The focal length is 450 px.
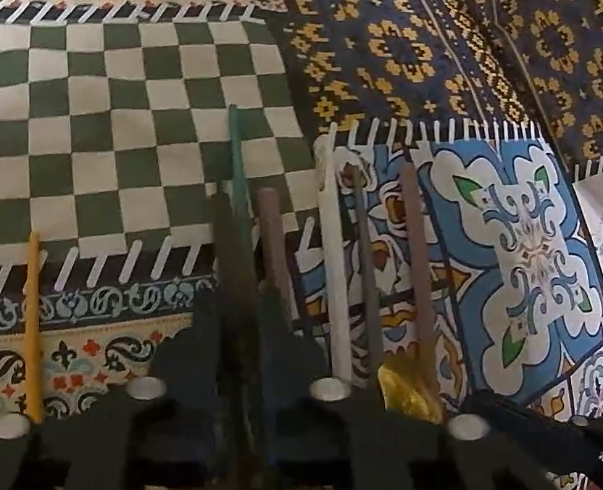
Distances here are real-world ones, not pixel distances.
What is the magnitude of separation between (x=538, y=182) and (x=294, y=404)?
212 millimetres

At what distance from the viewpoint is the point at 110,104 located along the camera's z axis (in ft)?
0.46

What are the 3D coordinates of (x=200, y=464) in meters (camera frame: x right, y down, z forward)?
(-0.016, 0.038, 0.068)

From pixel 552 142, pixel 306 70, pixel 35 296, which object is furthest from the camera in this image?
pixel 552 142

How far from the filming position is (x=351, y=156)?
17.6 cm

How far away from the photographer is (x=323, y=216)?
0.520 feet

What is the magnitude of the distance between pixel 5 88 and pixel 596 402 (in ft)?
1.05

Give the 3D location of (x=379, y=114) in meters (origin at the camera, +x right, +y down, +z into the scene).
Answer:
(0.036, -0.057, 0.190)

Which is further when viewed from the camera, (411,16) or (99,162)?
(411,16)

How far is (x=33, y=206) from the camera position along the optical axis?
12.1 cm

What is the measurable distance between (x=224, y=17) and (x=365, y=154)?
85 mm

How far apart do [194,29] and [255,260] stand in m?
0.10

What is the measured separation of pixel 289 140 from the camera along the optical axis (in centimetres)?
16.6

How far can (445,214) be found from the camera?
186 mm

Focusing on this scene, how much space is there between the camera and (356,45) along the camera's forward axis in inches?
7.90

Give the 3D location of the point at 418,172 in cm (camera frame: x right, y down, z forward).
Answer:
(5.2, -3.0, 18.9)

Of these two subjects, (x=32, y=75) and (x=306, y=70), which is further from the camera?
(x=306, y=70)

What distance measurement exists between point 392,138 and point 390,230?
4.4 cm

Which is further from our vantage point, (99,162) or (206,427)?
(99,162)

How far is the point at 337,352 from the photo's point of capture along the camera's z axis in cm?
14.5

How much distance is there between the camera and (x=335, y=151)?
174 mm

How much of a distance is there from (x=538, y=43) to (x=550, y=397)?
0.21m

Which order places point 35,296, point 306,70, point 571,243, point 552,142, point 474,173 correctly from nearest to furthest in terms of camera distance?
point 35,296
point 306,70
point 474,173
point 571,243
point 552,142
